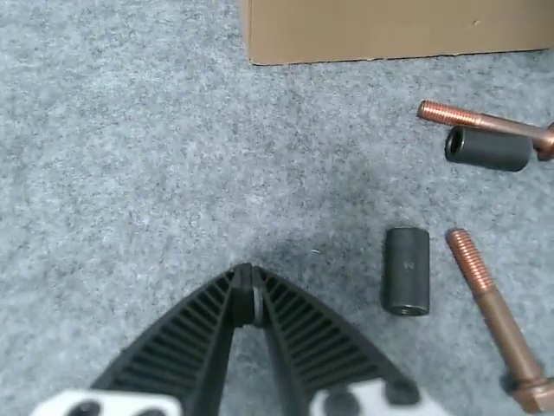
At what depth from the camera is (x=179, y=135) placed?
0.190 meters

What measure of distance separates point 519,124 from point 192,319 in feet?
0.611

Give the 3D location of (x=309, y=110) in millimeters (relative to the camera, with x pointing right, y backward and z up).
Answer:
(18, -203, 51)

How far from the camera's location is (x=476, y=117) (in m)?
0.197

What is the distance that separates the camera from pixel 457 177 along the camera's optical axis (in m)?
0.194

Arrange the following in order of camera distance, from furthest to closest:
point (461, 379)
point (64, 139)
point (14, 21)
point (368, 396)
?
point (14, 21) > point (64, 139) > point (461, 379) > point (368, 396)

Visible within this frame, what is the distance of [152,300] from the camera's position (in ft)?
0.522

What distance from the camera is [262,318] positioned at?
118mm

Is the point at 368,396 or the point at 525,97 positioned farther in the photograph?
the point at 525,97

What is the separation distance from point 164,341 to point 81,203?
0.343 feet

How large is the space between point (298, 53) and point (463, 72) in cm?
9.7

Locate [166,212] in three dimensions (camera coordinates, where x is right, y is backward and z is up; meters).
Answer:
(-0.049, -0.174, -0.002)

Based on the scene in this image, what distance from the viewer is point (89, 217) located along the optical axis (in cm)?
17.0

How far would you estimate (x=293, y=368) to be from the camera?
84 mm

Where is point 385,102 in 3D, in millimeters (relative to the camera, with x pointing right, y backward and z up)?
(59, -209, 56)

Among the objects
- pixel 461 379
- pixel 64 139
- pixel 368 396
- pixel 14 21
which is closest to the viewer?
pixel 368 396

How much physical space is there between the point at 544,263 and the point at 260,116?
0.497ft

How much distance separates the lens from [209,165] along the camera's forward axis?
18.4cm

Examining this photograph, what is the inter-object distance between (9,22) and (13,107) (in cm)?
5.8

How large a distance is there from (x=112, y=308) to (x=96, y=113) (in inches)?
3.73

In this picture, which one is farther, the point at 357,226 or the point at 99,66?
the point at 99,66

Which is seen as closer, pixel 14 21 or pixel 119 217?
pixel 119 217

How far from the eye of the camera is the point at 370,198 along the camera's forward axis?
0.609ft
